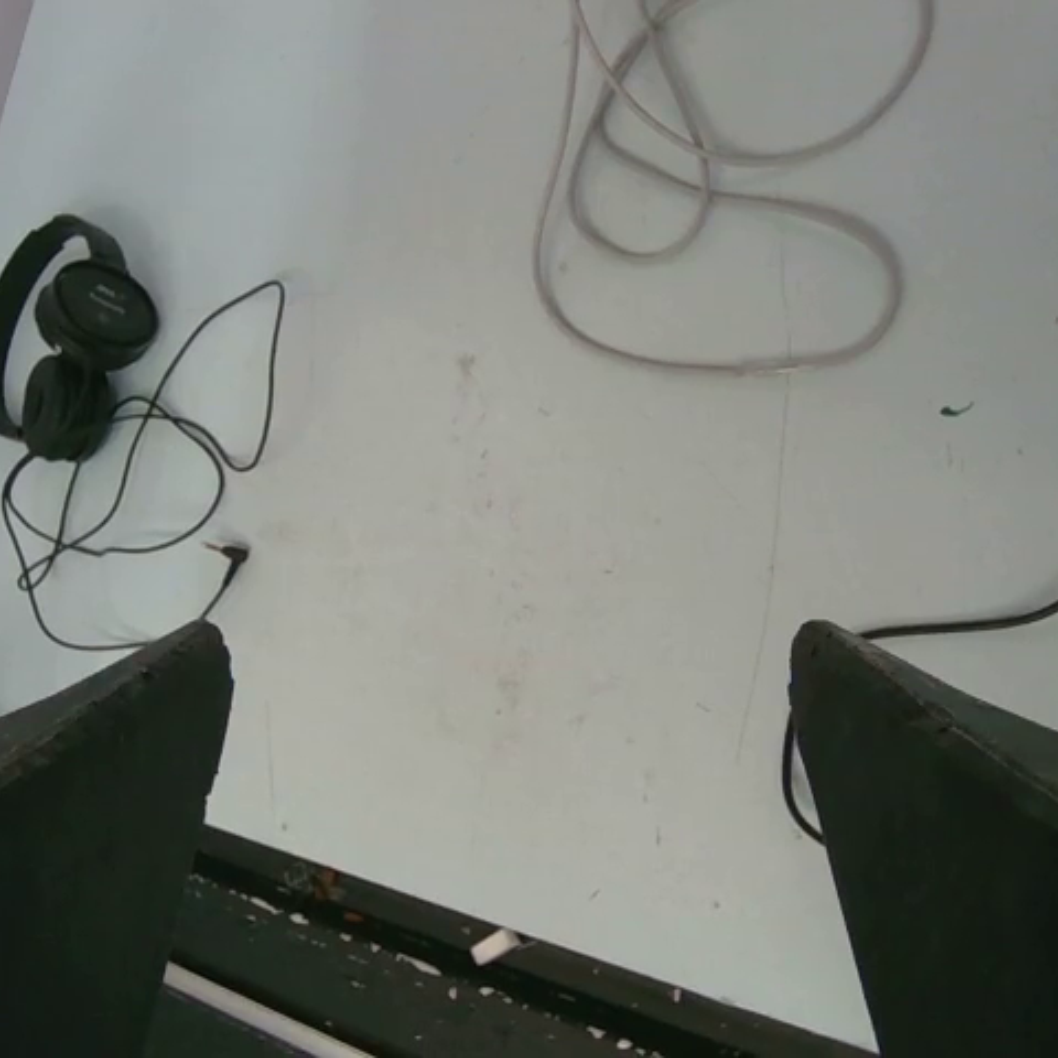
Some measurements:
- Hey, how wide's the ear cup at [71, 391] in centimetres?
- For the ear cup at [71, 391], the width is 5.9 centimeters.
- Compute the depth of the bulky black headphones at [95, 314] in camera coordinates. [centimetres]
- The bulky black headphones at [95, 314] lies at roughly 58.5 centimeters from the camera.
